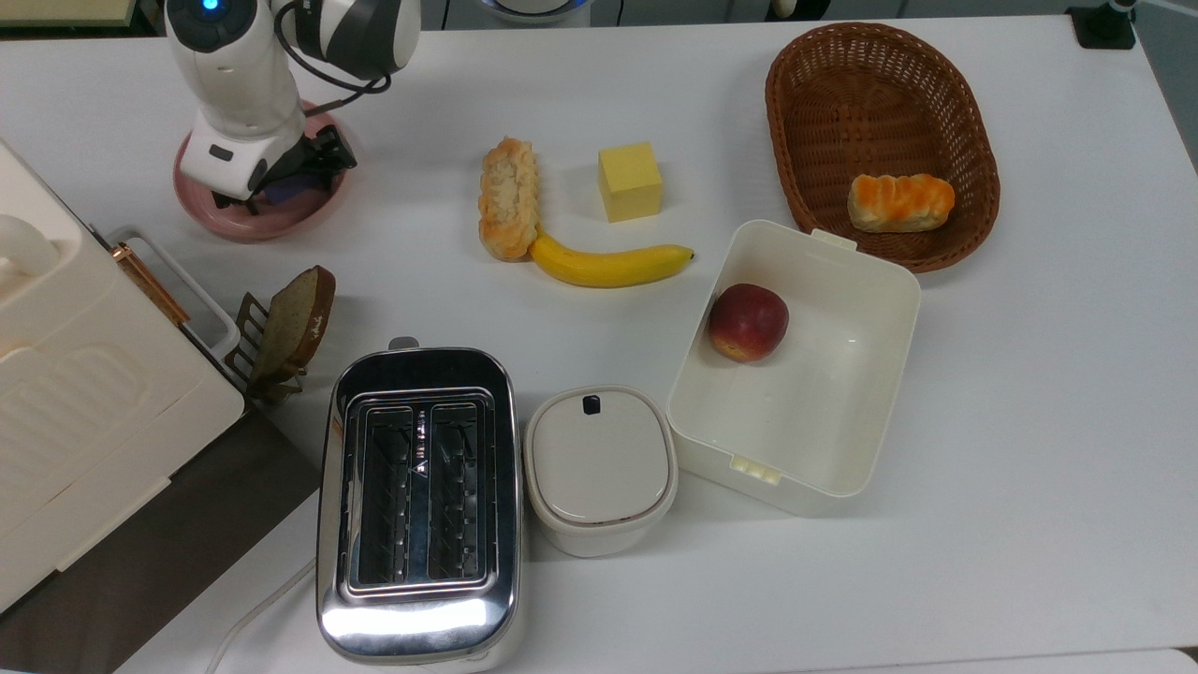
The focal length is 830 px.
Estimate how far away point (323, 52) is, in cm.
73.7
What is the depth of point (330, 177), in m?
0.951
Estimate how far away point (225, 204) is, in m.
0.906
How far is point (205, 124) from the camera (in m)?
0.764
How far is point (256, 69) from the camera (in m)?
0.680
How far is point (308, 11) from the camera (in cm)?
70.7
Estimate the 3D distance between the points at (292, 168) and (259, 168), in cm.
7.5
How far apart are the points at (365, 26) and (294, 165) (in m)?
0.200
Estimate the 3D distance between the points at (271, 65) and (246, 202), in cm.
26.8
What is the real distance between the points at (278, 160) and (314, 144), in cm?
7.4
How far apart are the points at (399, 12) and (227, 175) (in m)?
0.219
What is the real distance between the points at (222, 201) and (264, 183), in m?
0.055
